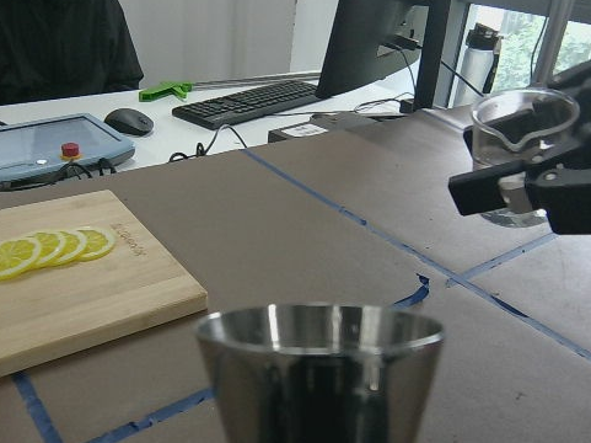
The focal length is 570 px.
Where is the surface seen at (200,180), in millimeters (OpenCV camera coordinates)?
(-123, -54, 739)

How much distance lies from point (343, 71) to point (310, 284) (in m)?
0.57

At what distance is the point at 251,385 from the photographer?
10.1 centimetres

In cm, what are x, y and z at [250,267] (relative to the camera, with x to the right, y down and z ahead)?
(-4.5, 4.6, 56.5)

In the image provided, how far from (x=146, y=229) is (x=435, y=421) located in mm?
332

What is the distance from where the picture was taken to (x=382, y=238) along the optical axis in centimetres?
64.4

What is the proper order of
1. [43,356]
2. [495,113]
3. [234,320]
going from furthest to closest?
[43,356]
[495,113]
[234,320]

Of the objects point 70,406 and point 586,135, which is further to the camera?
point 70,406

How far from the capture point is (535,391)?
446 millimetres

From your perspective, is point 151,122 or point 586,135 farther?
point 151,122

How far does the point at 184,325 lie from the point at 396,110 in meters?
1.08

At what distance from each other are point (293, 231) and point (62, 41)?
1206mm

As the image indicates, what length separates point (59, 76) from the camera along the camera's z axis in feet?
5.11

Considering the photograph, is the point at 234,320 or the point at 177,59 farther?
the point at 177,59

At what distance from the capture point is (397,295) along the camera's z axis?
0.55 meters

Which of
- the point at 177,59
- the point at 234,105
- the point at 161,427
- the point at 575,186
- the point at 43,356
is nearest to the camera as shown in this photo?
the point at 575,186

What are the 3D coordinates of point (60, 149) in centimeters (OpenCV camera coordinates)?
(-41.0, -12.6, 98.0)

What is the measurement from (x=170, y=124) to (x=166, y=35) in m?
1.73

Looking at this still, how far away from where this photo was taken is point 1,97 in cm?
149.9

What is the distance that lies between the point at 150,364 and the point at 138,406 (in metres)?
0.04

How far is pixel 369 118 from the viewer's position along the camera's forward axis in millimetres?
1154

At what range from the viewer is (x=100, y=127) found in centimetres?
109.2

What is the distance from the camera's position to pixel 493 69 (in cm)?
128.8
